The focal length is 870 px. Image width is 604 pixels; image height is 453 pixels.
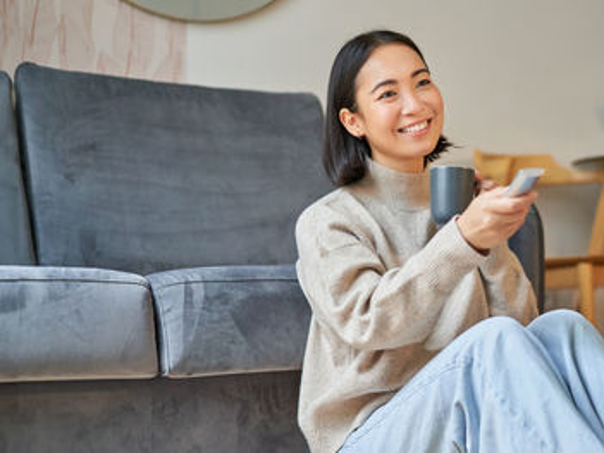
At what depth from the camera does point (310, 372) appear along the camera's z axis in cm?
115

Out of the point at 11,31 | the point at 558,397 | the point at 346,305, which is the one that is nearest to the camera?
the point at 558,397

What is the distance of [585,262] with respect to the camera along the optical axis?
2.13 metres

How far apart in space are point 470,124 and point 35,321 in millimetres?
1672

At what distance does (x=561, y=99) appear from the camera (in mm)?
2740

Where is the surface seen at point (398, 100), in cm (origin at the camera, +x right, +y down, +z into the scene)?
(13, -16, 113)

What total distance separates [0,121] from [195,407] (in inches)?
31.7

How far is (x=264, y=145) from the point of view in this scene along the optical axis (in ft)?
6.72

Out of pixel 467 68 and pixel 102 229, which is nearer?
pixel 102 229

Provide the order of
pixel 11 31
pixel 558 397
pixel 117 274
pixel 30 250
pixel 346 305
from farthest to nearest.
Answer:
pixel 11 31 → pixel 30 250 → pixel 117 274 → pixel 346 305 → pixel 558 397

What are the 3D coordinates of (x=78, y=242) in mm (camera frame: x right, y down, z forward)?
(-438, 31, 1788)

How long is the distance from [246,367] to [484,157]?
1.31 metres

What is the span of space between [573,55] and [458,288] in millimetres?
1982

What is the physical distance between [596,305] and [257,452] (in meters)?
1.69

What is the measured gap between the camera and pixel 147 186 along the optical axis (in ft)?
6.21

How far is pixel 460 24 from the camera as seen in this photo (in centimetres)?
262

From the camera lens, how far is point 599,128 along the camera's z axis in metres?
2.79

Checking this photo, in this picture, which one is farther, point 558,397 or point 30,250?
point 30,250

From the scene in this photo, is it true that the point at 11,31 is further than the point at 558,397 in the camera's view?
Yes

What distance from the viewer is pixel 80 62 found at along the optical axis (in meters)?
2.30

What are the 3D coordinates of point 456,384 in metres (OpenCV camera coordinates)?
(0.16, 0.16, 0.89)

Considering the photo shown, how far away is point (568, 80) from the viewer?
275 cm

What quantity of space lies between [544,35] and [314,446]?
6.49 ft
